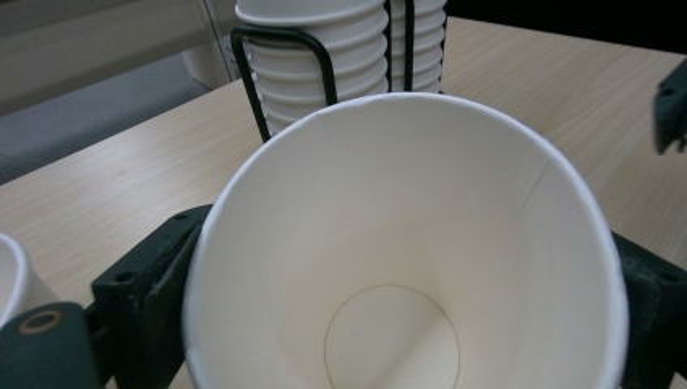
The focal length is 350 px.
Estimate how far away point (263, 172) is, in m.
0.084
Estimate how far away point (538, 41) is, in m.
0.409
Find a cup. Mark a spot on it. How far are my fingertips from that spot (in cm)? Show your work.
Where the fingertips would meet: at (373, 218), depth ≈ 11.4 cm
Cup: at (405, 250), depth ≈ 12.0 cm
Forward = object depth - fingertip depth = 12.0 - 11.4 = 0.6 cm
Right of the fingertips ≈ 1.1 cm
Down from the fingertips ≈ 1.1 cm
Distance = √(forward² + right² + down²) = √(0.6² + 1.1² + 1.1²) = 1.7 cm
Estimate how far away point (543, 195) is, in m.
0.073
